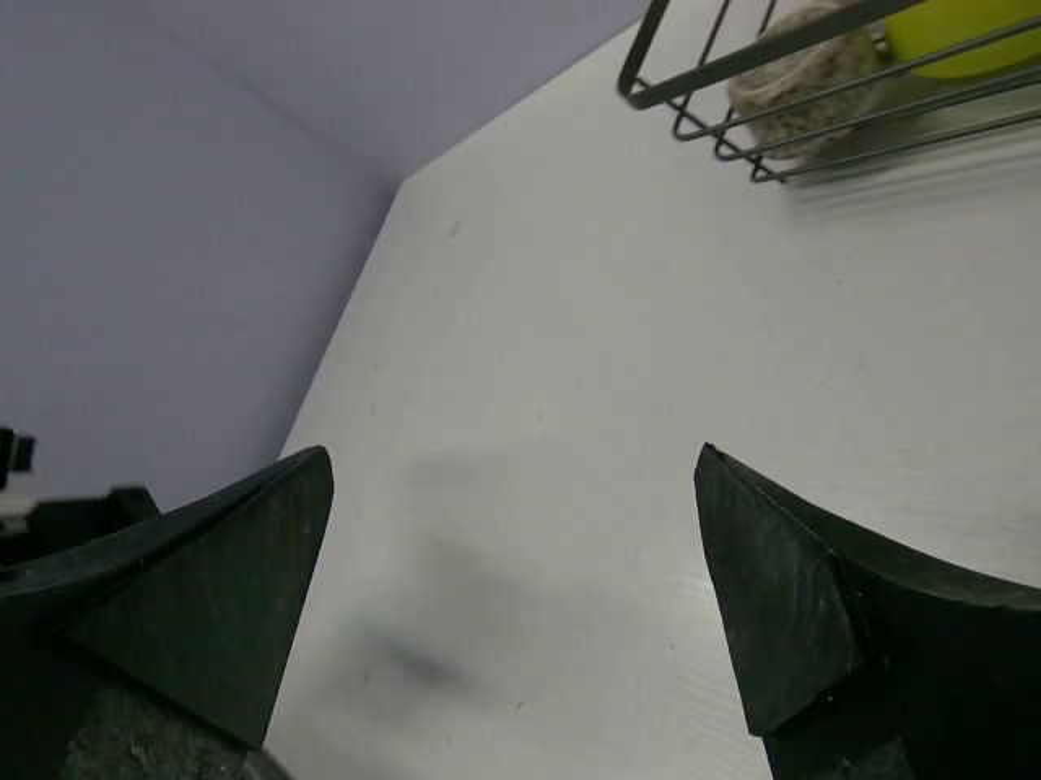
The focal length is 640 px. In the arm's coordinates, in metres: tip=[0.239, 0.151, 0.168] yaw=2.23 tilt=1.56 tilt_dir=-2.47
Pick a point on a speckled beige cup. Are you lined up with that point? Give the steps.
Speckled beige cup: at (848, 57)
Where the gripper would land if it went straight down: (840, 625)
Error right in the picture ≈ 0.099 m
Error up in the picture ≈ 0.224 m
Picture right, in the arm's axes = (cos(yaw), sin(yaw)) = (cos(2.23), sin(2.23)) = (-0.612, 0.790)
Picture up, in the arm's axes = (-sin(yaw), cos(yaw)) = (-0.790, -0.612)
Move = error right × picture right + error up × picture up = 0.099 × (-0.612, 0.790) + 0.224 × (-0.790, -0.612) = (-0.238, -0.059) m
Target = tip + move = (0.239, 0.151) + (-0.238, -0.059) = (0.001, 0.092) m
Length of the move = √((-0.238)² + (-0.059)²) = 0.245 m
Lined up (within 0.02 m)? 0.245 ≥ 0.02, so no
